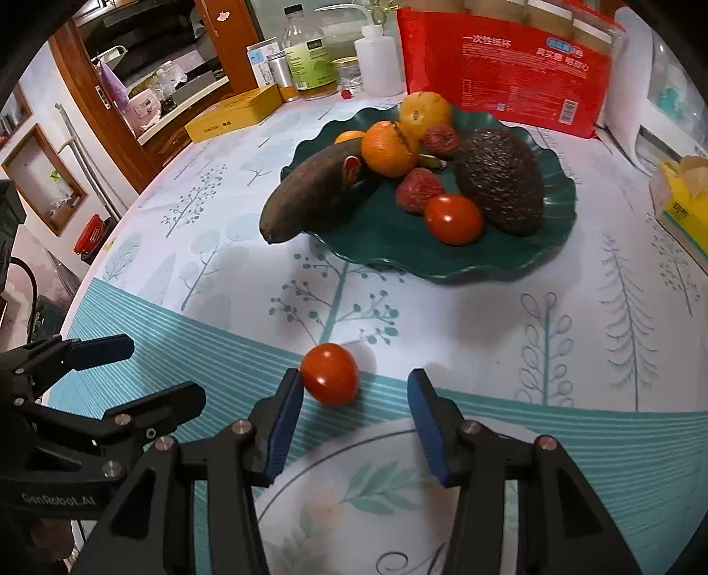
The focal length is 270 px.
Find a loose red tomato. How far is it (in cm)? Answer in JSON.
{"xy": [329, 374], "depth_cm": 11.7}
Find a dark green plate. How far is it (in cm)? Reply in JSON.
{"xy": [509, 261], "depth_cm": 13.1}
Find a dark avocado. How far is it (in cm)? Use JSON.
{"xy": [502, 182], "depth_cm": 12.7}
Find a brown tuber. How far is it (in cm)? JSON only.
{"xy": [316, 195], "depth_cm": 15.0}
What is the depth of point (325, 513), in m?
0.104
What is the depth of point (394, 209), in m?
0.182
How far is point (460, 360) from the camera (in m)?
0.131
